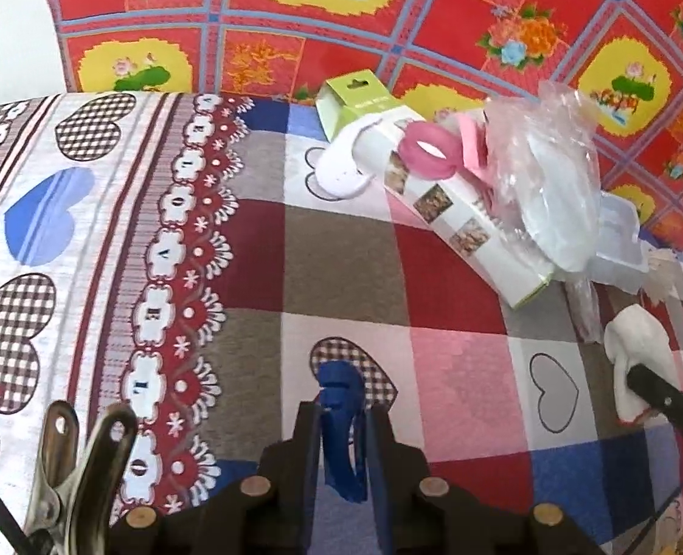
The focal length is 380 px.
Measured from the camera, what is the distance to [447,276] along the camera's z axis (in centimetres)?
24.3

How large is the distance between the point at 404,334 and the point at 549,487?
138 mm

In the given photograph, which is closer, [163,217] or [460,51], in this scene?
[163,217]

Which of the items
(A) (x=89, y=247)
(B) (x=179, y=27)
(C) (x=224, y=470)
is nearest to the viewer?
(C) (x=224, y=470)

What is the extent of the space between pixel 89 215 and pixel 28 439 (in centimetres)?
14.1

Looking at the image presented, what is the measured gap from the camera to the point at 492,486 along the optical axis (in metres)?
0.17

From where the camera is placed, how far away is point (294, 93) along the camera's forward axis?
0.30 meters

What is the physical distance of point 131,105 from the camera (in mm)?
253

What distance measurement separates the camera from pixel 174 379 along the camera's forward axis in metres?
0.16

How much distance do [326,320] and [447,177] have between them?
0.410 feet

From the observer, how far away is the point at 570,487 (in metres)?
0.18

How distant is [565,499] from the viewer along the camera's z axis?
0.577 feet

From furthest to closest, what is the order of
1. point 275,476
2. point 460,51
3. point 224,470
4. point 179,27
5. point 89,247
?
point 460,51 > point 179,27 > point 89,247 > point 224,470 > point 275,476

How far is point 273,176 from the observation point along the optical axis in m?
0.25

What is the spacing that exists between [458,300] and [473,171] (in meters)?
0.09

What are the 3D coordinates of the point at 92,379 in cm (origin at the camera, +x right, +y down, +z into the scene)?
(-12.4, 4.7, 15.0)

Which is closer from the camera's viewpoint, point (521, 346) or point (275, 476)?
point (275, 476)

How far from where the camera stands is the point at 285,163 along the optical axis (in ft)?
0.85

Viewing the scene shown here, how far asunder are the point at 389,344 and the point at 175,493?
13.7 centimetres

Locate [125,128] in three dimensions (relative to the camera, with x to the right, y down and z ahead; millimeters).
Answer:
(-168, -122, 241)

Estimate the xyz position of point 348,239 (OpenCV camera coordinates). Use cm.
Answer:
(0.4, -2.4, 23.7)

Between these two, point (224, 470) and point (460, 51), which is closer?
point (224, 470)

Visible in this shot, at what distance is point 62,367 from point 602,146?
1.647 feet
